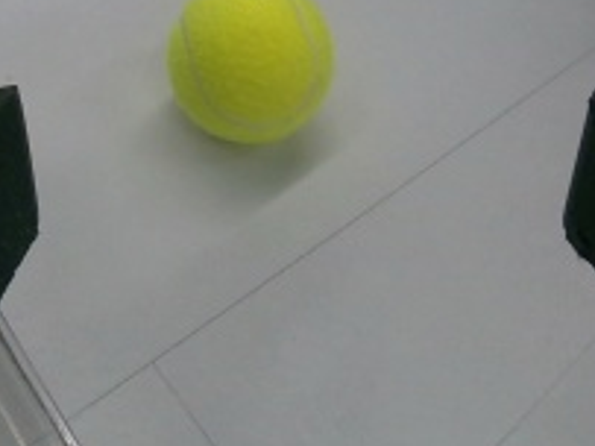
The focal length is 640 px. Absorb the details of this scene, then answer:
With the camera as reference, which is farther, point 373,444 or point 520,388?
point 520,388

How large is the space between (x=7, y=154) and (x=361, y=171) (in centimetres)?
20.0

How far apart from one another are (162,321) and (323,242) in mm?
69

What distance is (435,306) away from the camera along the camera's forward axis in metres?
0.245

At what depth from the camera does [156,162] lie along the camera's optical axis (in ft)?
0.845

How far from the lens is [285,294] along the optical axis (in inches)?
9.30

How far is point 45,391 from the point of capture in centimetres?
20.1

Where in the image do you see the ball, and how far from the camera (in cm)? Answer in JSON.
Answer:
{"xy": [250, 57], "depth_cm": 22.2}

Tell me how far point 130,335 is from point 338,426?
75mm

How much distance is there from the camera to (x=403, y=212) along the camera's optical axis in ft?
0.872

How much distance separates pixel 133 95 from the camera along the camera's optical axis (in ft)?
0.900

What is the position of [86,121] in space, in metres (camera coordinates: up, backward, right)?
(0.043, -0.262, -0.089)

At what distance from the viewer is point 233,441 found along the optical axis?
205mm

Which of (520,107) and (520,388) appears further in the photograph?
(520,107)

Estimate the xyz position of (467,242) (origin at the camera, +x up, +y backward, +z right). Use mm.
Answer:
(-7, -264, 68)

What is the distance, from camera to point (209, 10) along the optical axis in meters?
0.226

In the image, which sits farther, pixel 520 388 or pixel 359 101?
pixel 359 101

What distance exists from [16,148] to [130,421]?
0.136 m
